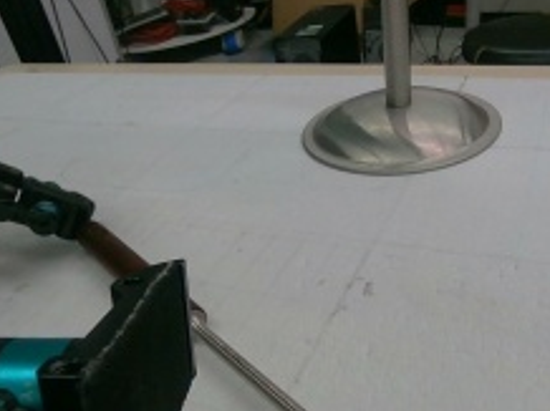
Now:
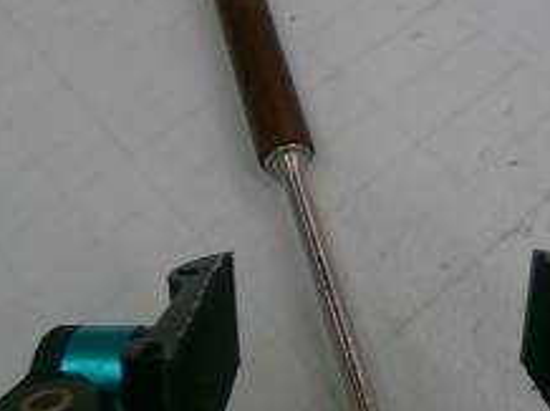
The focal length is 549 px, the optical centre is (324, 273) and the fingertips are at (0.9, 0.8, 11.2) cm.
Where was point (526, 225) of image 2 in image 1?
[342, 305]
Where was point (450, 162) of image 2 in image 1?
[286, 295]
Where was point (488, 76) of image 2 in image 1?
[288, 252]
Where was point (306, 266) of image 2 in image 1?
[227, 372]
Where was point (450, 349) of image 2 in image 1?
[330, 375]
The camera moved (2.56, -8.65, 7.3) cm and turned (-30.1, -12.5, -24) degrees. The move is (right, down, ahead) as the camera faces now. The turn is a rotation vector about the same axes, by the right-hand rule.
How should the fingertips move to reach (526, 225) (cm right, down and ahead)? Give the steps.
In image 1: (342, 305)
Lens distortion: small
Corrected for the turn = (342, 305) rotated by (30.1, 12.5, 24) degrees = (523, 35)
Disparity in y = 35 - 225 = -190 px
Pixels from centre = 35 - 273 = -238 px
Depth = (focal length · move down - pixels from centre · move ahead) / disparity = (549 · (-8.65) - (-238) · 7.3) / (-190) = (-4748.85 - (-1737.4)) / (-190) = -3011.45 / (-190) = 15.8 cm
Right of the camera = (x - centre x) · depth / focal length = (526 - 324) · 15.8 / 549 = 5.8 cm
Down from the camera = (y - centre y) · depth / focal length = (225 - 273) · 15.8 / 549 = -1.4 cm
From the fingertips = (right, down, depth) - fingertips = (5.8, -1.4, 15.8) - (0.9, 0.8, 11.2) = (4.9, -2.2, 4.6) cm
Would the fingertips close on that exact spot? no
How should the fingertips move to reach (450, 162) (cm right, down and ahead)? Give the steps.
In image 1: (286, 295)
Lens distortion: small
Corrected for the turn = (286, 295) rotated by (30.1, 12.5, 24) degrees = (469, -3)
Disparity in y = -3 - 162 = -165 px
Pixels from centre = -3 - 273 = -276 px
Depth = (focal length · move down - pixels from centre · move ahead) / disparity = (549 · (-8.65) - (-276) · 7.3) / (-165) = (-4748.85 - (-2014.8)) / (-165) = -2734.05 / (-165) = 16.6 cm
Right of the camera = (x - centre x) · depth / focal length = (450 - 324) · 16.6 / 549 = 3.8 cm
Down from the camera = (y - centre y) · depth / focal length = (162 - 273) · 16.6 / 549 = -3.4 cm
From the fingertips = (right, down, depth) - fingertips = (3.8, -3.4, 16.6) - (0.9, 0.8, 11.2) = (2.9, -4.2, 5.4) cm
Would the fingertips close on that exact spot? no
